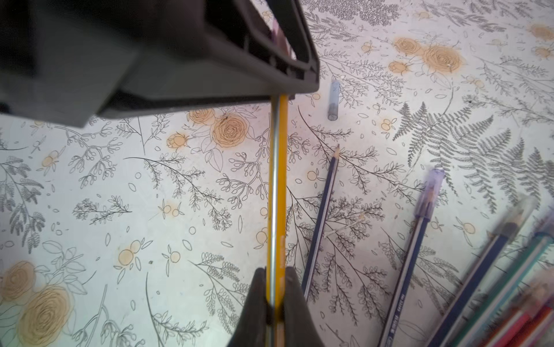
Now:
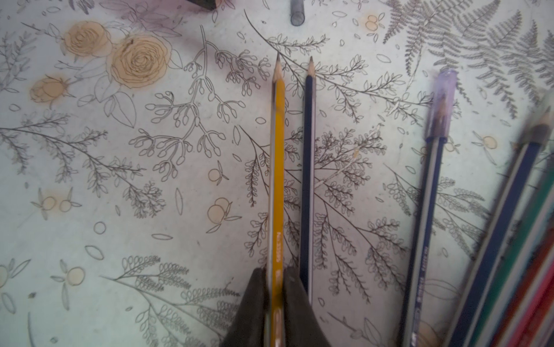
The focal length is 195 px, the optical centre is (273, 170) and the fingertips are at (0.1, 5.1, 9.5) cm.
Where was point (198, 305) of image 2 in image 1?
[242, 295]
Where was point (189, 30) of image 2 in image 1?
[261, 115]
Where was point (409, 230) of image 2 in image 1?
[394, 280]
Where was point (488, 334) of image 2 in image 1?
out of view
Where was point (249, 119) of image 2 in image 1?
[291, 179]
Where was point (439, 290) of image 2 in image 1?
[411, 331]
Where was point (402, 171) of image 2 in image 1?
[394, 235]
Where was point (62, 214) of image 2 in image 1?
[173, 217]
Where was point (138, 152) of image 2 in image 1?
[220, 187]
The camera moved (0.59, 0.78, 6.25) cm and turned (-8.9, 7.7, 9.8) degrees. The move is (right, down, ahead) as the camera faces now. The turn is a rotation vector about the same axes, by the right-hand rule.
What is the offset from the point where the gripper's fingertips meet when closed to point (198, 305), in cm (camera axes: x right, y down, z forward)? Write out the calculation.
Same point in image 1: (242, 295)
Lens distortion: small
With the camera's turn undone = (242, 295) rotated by (8.9, -7.7, -9.8) degrees = (236, 263)
Disparity in y = 263 − 305 = -42 px
Pixels from centre = 263 − 170 = 93 px
Depth = (focal length × move down − pixels from centre × move ahead) / disparity = (195 × 0.78 − 93 × 6.25) / (-42) = (152.1 − 581.25) / (-42) = -429.15 / (-42) = 10.2 cm
Right of the camera ≈ -3.9 cm
Down from the camera ≈ 6.6 cm
Offset = (right, down, depth) − fingertips = (-3.9, 6.6, 10.2) − (0.1, 5.1, 9.5) = (-4.0, 1.5, 0.7) cm
Between the fingers? maybe
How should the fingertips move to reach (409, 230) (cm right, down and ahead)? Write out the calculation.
Same point in image 1: (394, 280)
Lens distortion: small
With the camera's turn undone = (394, 280) rotated by (8.9, -7.7, -9.8) degrees = (366, 220)
Disparity in x = 366 − 409 = -43 px
Pixels from centre = 366 − 273 = 93 px
Depth = (focal length × move right − pixels from centre × move ahead) / disparity = (195 × 0.59 − 93 × 6.25) / (-43) = (115.05 − 581.25) / (-43) = -466.2 / (-43) = 10.8 cm
Right of the camera ≈ 7.6 cm
Down from the camera ≈ 3.1 cm
Offset = (right, down, depth) − fingertips = (7.6, 3.1, 10.8) − (0.1, 5.1, 9.5) = (7.5, -2.0, 1.3) cm
Between the fingers? no
